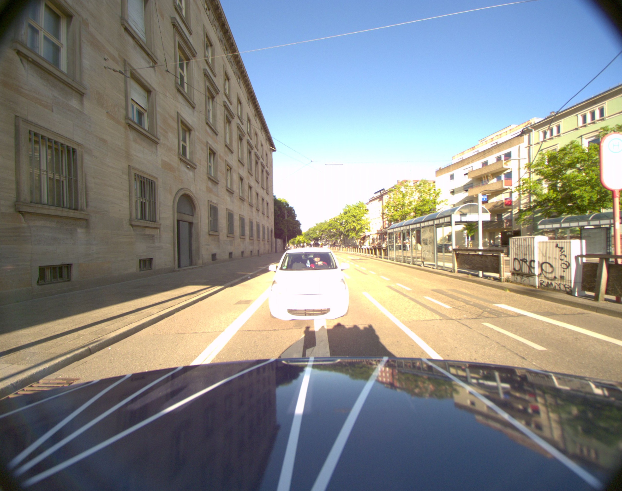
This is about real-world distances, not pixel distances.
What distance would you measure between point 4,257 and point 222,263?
484 inches

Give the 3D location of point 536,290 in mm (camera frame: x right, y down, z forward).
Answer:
(6184, 1177, 6015)

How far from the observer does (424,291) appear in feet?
23.8

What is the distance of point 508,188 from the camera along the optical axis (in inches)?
1208

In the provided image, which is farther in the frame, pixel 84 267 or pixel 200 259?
pixel 200 259

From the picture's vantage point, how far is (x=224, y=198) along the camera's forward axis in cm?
1838

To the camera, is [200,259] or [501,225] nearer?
[200,259]

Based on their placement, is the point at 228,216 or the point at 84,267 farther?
the point at 228,216

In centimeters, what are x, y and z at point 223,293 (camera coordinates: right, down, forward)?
(-334, 171, 818)

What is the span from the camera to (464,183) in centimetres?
3714

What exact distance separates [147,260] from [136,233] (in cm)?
131

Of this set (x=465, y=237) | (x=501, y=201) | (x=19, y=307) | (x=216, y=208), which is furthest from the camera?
(x=465, y=237)

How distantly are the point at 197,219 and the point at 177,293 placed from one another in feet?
26.0

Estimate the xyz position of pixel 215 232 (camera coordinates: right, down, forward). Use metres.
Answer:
(-7.44, -1.15, 16.81)

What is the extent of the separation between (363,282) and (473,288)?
3845mm

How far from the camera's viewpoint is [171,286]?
859 cm

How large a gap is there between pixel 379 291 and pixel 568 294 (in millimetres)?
4462

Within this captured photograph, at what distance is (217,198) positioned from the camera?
1703 cm

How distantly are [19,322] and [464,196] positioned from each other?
46823mm

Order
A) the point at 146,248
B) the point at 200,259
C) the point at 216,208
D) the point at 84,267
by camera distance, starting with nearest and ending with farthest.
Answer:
the point at 84,267, the point at 146,248, the point at 200,259, the point at 216,208

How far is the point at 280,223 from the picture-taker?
51.8 metres

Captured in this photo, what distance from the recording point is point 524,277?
252 inches

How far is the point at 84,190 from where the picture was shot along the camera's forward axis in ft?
23.4
